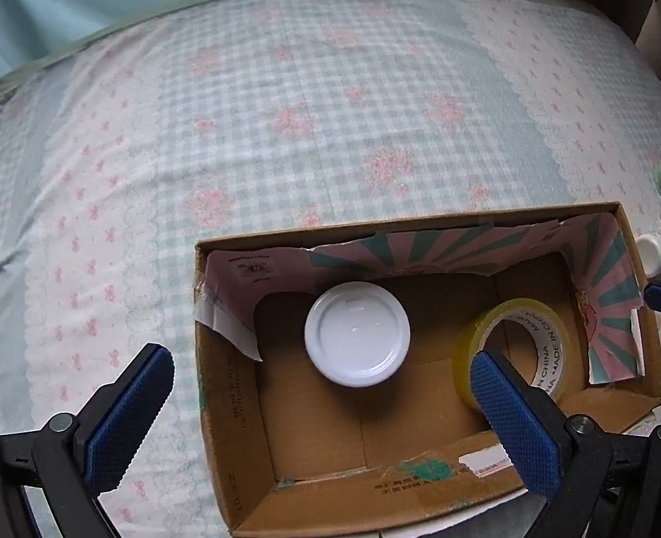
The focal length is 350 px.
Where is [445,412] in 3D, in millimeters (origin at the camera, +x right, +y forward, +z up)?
(91, 255, -115)

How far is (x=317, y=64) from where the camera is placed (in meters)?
0.358

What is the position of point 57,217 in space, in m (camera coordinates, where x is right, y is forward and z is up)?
(-0.302, 0.302, 0.052)

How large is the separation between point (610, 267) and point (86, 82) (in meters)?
0.647

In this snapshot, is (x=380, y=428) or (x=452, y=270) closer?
(x=380, y=428)

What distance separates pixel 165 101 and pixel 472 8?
463 mm

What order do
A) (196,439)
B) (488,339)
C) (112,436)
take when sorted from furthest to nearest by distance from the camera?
(488,339) > (196,439) > (112,436)

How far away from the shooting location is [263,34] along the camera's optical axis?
0.371 meters

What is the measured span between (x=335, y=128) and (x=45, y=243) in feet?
1.116

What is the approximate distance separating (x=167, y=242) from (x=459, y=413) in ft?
0.953

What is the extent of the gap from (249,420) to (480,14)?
589 millimetres

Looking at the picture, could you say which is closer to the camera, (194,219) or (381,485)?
(381,485)

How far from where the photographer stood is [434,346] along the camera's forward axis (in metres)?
0.270

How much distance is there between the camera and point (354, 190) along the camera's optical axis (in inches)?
12.23

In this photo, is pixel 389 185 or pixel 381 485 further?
pixel 389 185

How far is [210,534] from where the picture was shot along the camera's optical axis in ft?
0.728

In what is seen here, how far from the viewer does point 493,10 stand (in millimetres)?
401

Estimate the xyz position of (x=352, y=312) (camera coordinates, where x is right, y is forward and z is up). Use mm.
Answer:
(14, 226, -28)

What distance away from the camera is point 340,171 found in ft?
1.037

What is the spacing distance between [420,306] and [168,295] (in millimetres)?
211

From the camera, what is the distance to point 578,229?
239mm

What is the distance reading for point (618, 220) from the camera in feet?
0.684

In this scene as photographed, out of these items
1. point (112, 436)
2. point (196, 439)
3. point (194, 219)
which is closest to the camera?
point (112, 436)
